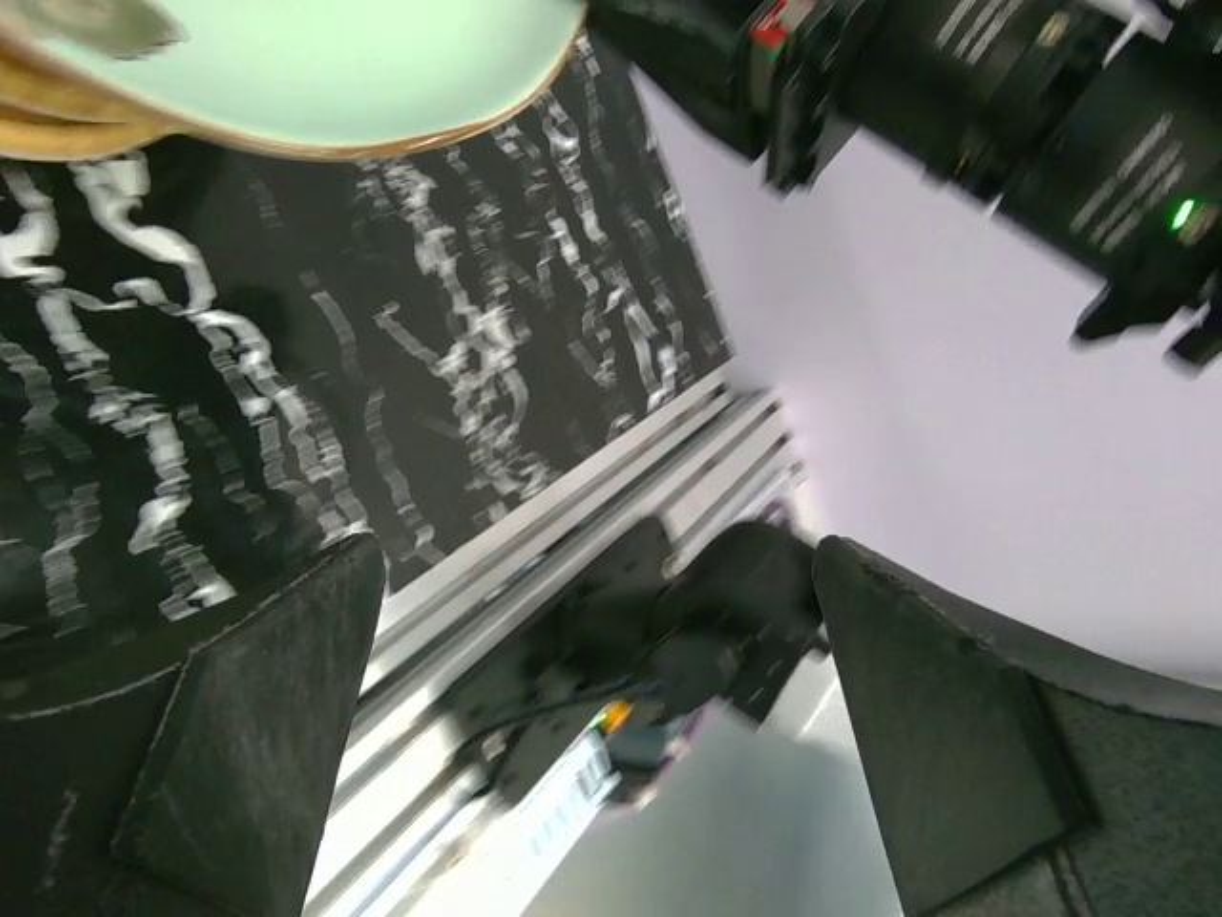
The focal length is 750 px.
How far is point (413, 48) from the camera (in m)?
0.226
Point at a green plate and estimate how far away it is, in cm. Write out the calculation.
Location: (291, 77)
Endpoints: (83, 79), (550, 79)
Apparent span = 550 - 83 = 467 px
Physical span ≈ 12.2 cm
Depth = focal length · physical span / apparent span = 750 · 12.2 / 467 = 19.6 cm
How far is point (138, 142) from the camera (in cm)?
24.5
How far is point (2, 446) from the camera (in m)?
0.243
